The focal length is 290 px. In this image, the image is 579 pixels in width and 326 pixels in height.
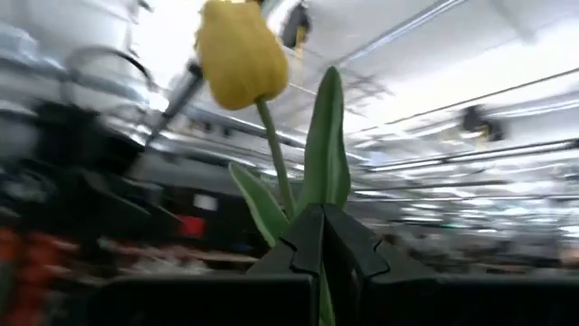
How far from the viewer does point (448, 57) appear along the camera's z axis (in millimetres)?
2659

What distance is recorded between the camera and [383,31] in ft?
8.24

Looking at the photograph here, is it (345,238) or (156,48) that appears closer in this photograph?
(345,238)

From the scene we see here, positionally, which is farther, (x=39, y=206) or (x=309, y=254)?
(x=39, y=206)

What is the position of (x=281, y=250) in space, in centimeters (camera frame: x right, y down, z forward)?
(-0.2, 2.0, 6.8)

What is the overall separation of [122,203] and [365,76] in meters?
3.22

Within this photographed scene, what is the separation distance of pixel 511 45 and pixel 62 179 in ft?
10.24

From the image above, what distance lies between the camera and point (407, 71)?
295.4 cm

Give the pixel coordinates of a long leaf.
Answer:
(327, 144)

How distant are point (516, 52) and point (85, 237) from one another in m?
3.20

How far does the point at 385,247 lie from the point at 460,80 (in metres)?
3.43

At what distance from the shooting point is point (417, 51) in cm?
265.9

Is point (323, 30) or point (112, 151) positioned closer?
point (112, 151)

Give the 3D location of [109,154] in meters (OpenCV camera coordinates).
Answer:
(-0.222, -0.012, 0.354)

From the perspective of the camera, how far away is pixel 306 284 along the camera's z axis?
3.6 cm

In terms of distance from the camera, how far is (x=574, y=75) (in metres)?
2.56

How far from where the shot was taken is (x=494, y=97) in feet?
10.00

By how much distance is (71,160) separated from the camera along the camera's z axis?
346mm
